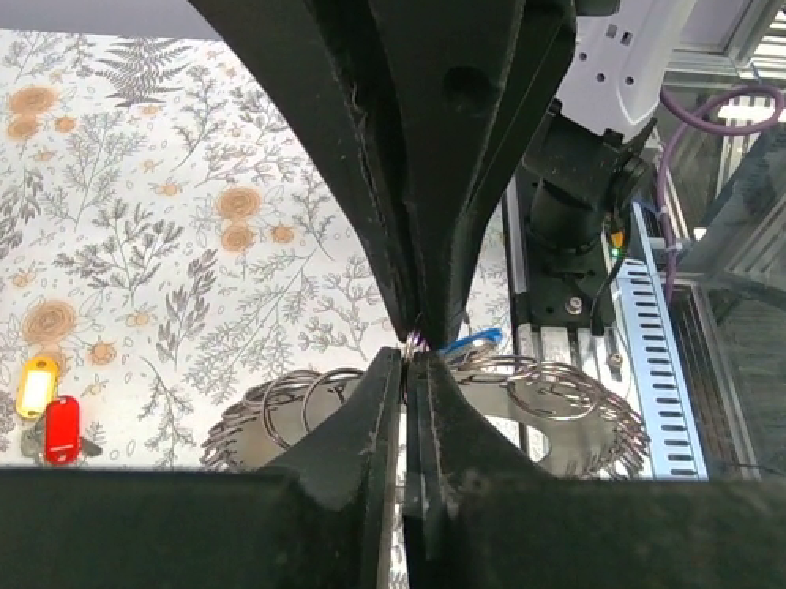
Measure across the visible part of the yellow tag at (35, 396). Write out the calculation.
Physical span ~ 4.8 cm
Edges: (31, 420), (44, 357)
Span in the image = sqrt((44 - 31)**2 + (420 - 357)**2) = 64 px
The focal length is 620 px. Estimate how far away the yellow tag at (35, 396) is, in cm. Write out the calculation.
Distance = focal length * physical span / span in the image = 620 * 4.8 / 64 = 46.5 cm
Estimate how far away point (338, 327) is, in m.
0.49
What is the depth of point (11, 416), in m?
0.43
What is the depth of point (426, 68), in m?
0.08
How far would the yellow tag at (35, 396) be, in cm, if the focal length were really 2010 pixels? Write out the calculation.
Distance = focal length * physical span / span in the image = 2010 * 4.8 / 64 = 150.8 cm
